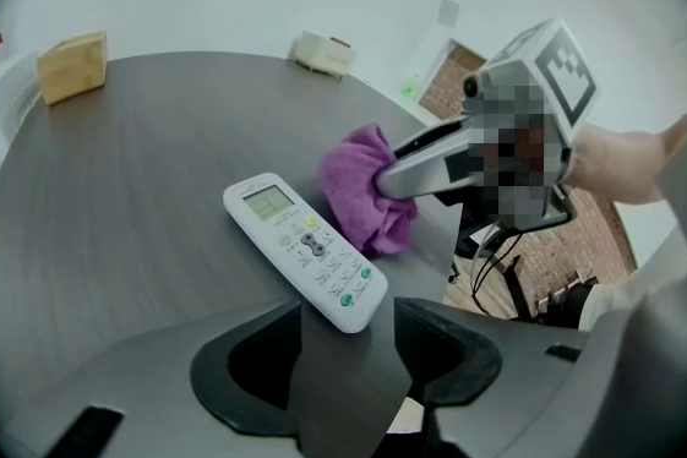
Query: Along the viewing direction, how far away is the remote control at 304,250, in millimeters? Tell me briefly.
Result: The remote control at 304,250 appears at a camera distance of 111 millimeters.
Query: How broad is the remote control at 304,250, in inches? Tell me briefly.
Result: To fit around the remote control at 304,250, the fingers should spread 1.8 inches.
